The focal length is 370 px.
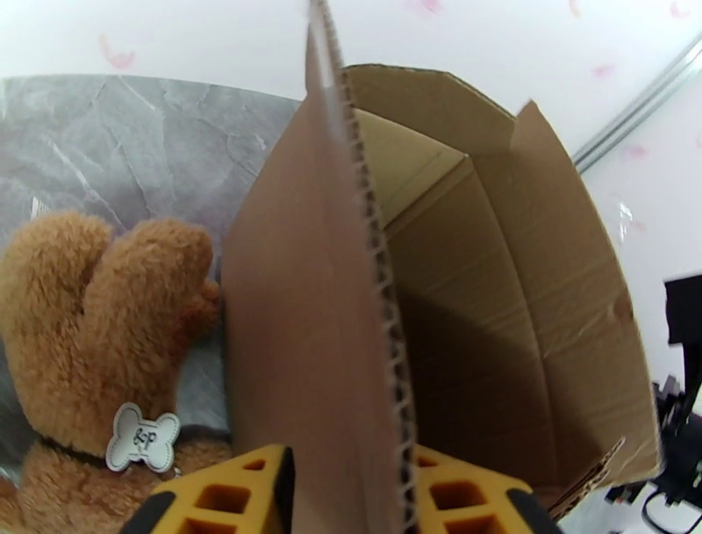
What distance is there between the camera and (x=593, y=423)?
0.164 meters

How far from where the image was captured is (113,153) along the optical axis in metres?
0.298

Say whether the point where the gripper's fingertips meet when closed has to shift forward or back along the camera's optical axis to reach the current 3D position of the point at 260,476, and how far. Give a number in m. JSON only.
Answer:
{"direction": "back", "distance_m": 0.020}

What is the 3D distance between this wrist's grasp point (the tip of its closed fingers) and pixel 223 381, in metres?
0.198

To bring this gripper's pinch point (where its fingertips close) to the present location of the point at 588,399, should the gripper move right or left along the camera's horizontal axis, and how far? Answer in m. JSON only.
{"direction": "right", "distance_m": 0.143}

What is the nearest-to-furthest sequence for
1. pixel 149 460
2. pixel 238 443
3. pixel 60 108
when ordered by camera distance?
1. pixel 149 460
2. pixel 238 443
3. pixel 60 108

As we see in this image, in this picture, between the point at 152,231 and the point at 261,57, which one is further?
the point at 261,57

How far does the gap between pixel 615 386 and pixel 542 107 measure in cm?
50.3

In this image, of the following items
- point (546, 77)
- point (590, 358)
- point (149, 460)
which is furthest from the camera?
point (546, 77)

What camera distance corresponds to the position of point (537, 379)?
0.663 ft

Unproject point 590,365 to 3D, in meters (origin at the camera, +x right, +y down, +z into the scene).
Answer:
(0.148, 0.054, 0.177)

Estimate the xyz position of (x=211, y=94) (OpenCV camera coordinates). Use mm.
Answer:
(-160, -218, 386)

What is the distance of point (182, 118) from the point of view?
1.158ft

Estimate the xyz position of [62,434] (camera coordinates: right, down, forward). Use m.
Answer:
(-0.136, 0.077, 0.123)

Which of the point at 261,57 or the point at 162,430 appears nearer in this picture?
the point at 162,430

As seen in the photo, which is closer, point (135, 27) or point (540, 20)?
point (135, 27)

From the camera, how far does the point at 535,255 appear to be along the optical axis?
21.1 centimetres

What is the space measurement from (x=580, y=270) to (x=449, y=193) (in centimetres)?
11.5

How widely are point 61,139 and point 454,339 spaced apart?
0.419 m

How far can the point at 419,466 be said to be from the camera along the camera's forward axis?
0.251 feet

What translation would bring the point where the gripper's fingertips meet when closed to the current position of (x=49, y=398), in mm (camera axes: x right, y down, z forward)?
(-142, 10, 32)

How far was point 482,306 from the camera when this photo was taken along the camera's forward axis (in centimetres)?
24.2

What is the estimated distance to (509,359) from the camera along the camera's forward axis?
22.0 cm

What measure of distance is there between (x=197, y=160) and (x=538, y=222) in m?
0.311

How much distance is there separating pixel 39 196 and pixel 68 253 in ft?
0.641

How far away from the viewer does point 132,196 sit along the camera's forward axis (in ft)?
0.952

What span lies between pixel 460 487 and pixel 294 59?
0.452 metres
